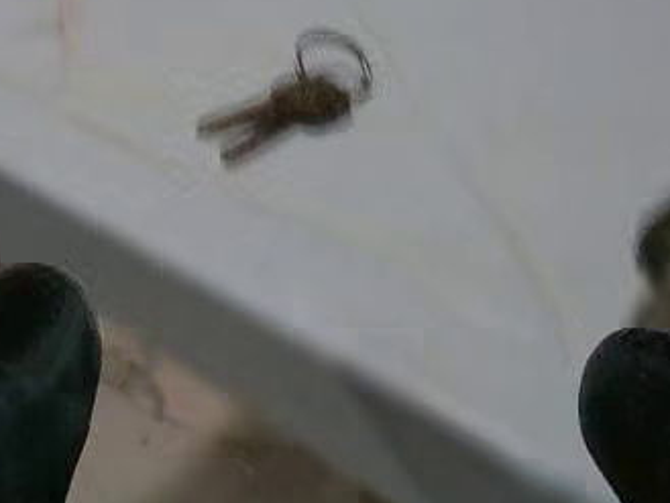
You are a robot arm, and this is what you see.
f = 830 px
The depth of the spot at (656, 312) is 20.3 cm.
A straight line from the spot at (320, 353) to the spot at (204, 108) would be 10.8 cm long.
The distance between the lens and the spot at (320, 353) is 19.0 cm.
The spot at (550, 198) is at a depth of 23.7 cm.
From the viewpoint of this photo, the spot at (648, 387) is 9.2 cm away.
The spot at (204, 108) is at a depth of 26.4 cm.
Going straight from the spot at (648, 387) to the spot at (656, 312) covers 11.9 cm.
